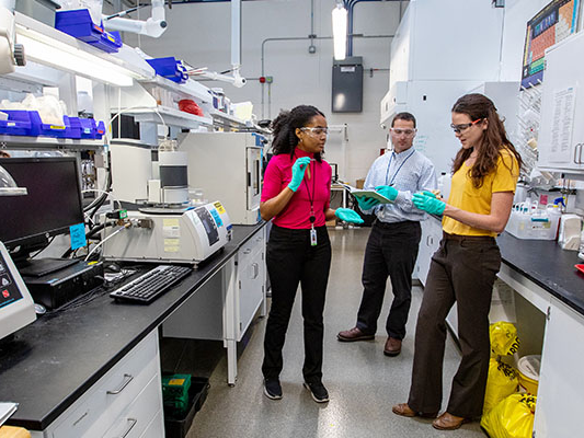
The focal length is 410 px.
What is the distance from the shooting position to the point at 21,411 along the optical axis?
2.76ft

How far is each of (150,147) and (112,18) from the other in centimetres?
80

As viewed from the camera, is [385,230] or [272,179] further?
[385,230]

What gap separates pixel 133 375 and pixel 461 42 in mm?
3957

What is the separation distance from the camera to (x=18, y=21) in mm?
1240

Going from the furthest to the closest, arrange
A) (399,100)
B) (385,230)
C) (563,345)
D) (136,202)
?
1. (399,100)
2. (385,230)
3. (136,202)
4. (563,345)

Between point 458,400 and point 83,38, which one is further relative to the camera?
point 458,400

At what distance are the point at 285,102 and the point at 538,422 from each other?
6.74 meters

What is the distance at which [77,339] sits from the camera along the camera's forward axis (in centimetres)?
117

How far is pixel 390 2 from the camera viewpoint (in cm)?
705

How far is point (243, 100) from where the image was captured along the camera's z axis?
7.71m

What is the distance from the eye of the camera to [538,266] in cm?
183

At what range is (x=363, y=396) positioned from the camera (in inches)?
88.6

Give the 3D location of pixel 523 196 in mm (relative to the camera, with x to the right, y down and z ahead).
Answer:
(1761, -171, 3053)

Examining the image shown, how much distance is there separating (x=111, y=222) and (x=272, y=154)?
826 millimetres

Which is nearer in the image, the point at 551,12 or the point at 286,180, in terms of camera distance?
the point at 286,180

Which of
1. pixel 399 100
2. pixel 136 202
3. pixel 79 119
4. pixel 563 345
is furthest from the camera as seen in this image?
pixel 399 100

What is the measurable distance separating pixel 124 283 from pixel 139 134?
1.08 m

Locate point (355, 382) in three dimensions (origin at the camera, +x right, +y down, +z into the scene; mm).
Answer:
(376, 966, 2389)

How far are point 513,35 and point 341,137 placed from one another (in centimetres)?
404

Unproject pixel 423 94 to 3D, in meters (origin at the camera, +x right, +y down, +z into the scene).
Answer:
(1.26, -1.19, 3.87)

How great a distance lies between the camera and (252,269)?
279cm

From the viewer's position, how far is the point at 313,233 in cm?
197
